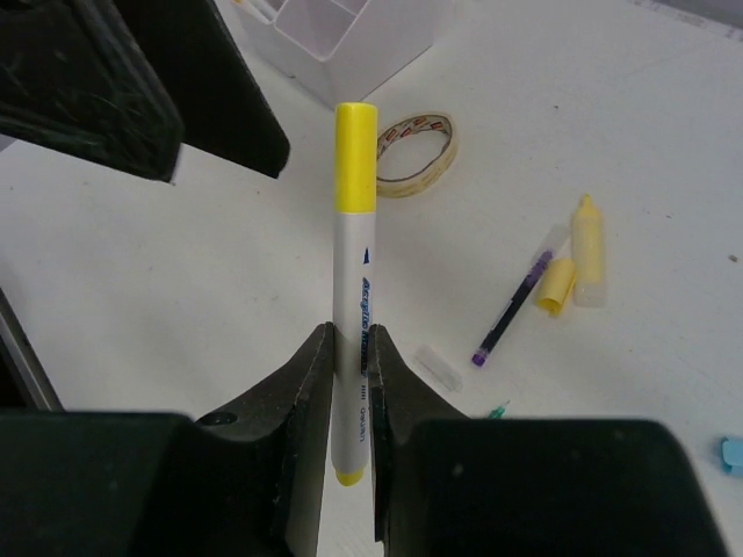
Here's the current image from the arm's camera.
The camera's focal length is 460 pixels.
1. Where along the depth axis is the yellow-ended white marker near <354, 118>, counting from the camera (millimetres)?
124 millimetres.
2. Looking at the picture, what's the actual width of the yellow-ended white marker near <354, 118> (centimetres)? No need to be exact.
1 centimetre.
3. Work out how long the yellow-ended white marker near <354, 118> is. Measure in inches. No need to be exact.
5 inches.
